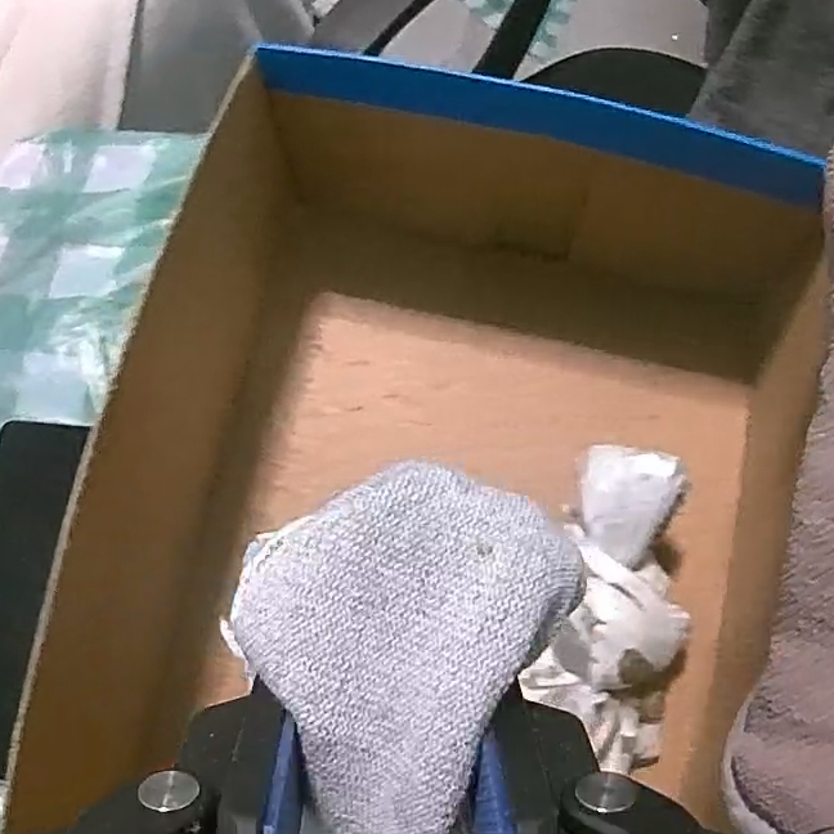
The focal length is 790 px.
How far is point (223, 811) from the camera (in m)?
0.077
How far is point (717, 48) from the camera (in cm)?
58.6
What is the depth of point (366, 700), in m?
0.091
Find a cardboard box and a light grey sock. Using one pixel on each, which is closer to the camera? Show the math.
Cardboard box: at (472, 274), depth ≈ 34.3 cm
Light grey sock: at (400, 605), depth ≈ 9.5 cm
Compare the depths: 9.5 < 34.3
Closer to the camera: light grey sock
